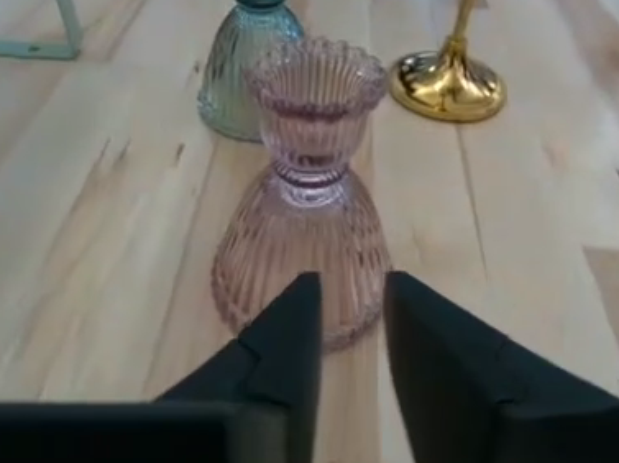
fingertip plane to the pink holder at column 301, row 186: 2.4 inches.
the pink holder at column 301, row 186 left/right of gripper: Left.
